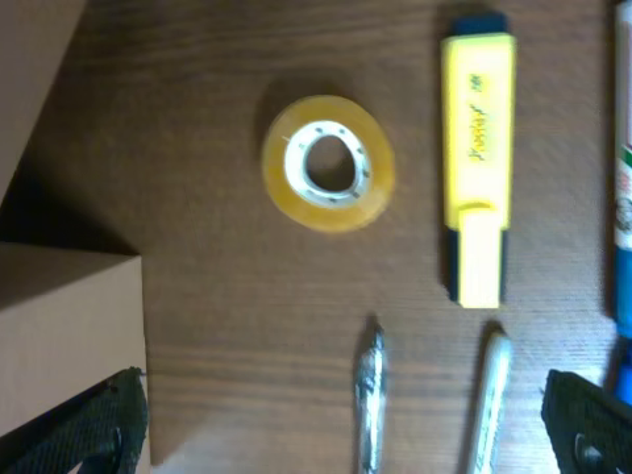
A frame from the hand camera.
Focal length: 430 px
Which has the larger distance to the camera, the point at (33,167) or the point at (583,306)?
=> the point at (33,167)
Distance of the point at (345,113) from the lens? No need to be exact. Don't use digits.
=> seventeen centimetres
farther from camera: the point at (570,389) or the point at (556,296)?
=> the point at (556,296)
How far from the camera would you say the point at (485,20) is? No need to be exact. Don't use digits.
=> sixteen centimetres
please estimate depth for the point at (522,353)
No need to be exact. Don't use digits.
=> nineteen centimetres
